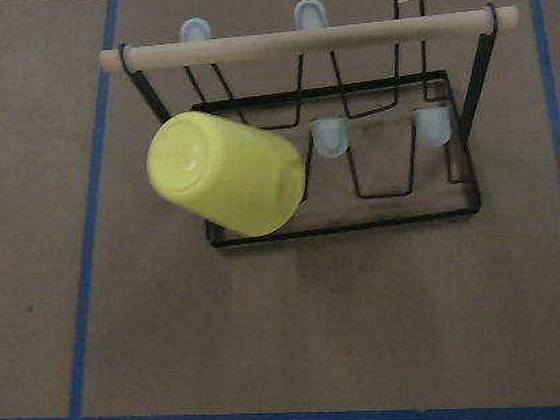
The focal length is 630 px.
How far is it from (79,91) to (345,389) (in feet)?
1.142

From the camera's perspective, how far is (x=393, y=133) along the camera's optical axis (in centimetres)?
51.4

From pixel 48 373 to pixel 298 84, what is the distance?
309 millimetres

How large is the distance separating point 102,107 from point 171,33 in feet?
0.298

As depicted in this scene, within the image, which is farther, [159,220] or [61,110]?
[61,110]

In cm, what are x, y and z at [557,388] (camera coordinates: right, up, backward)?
(20.3, -13.0, -44.2)

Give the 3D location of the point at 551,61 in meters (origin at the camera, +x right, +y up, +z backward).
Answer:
(0.225, 0.123, -0.508)

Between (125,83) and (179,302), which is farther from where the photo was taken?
(125,83)

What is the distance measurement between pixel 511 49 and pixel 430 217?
16.1 cm

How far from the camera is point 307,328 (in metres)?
0.487

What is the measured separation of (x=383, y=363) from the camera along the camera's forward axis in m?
0.470

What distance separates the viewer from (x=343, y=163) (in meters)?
0.516

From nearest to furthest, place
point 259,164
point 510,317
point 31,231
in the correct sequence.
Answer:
point 259,164 → point 510,317 → point 31,231

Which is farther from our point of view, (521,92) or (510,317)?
(521,92)

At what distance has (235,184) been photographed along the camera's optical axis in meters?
0.371

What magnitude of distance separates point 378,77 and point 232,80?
0.416ft

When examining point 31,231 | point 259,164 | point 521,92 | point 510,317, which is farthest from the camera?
point 31,231

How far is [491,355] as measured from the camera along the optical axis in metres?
0.457

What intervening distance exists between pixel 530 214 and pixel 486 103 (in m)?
0.099

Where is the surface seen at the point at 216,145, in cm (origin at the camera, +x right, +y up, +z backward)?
(-3.5, 3.6, -35.8)

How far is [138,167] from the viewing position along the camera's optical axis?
54.9cm

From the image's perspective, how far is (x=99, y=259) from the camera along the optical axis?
532mm

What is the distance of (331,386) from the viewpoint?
47.2 centimetres
